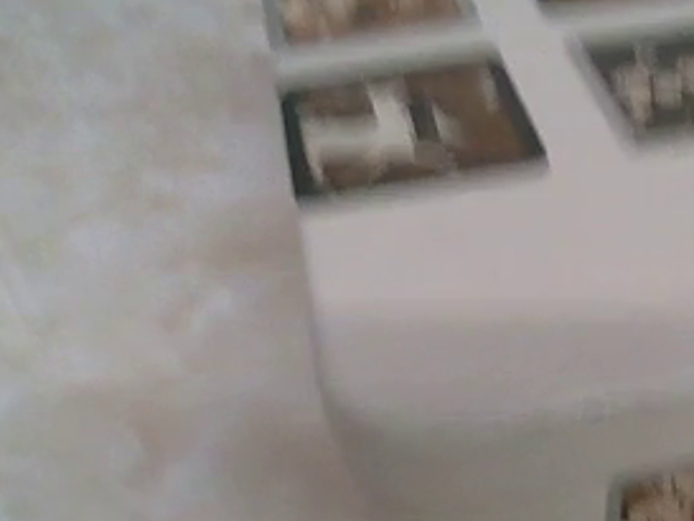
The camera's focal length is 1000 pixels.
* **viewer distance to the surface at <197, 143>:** 33.6 centimetres
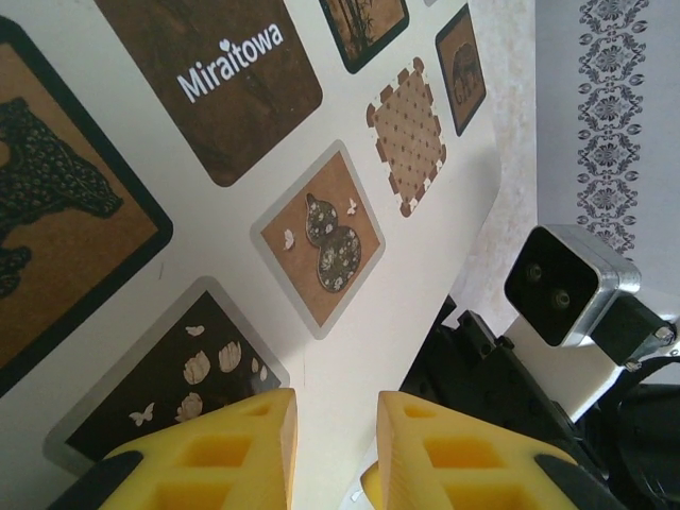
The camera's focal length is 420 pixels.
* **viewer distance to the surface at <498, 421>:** 19.1 centimetres
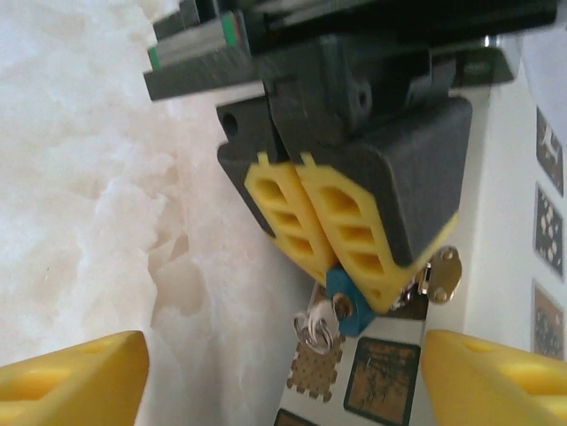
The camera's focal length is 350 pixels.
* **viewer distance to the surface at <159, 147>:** 18.0 centimetres
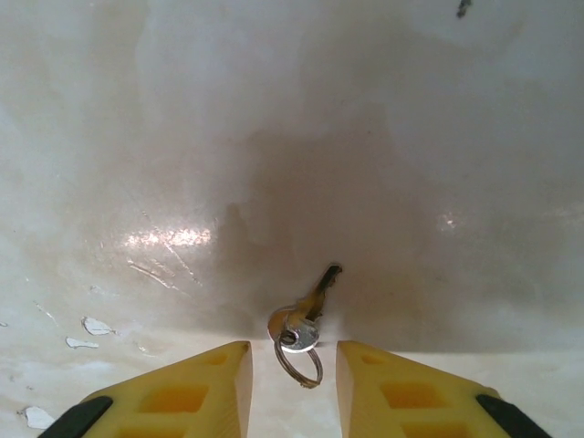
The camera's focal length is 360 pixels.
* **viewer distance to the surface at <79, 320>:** 10.3 centimetres
